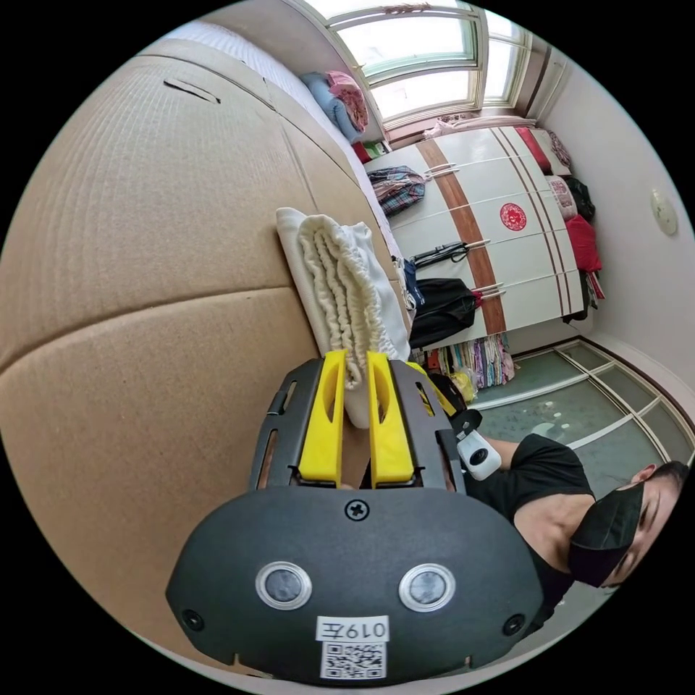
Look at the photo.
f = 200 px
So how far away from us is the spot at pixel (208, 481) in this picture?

0.4 ft

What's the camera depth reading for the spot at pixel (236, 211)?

0.6 ft

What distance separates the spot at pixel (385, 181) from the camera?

7.1 ft

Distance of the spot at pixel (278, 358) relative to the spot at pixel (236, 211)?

0.6 ft

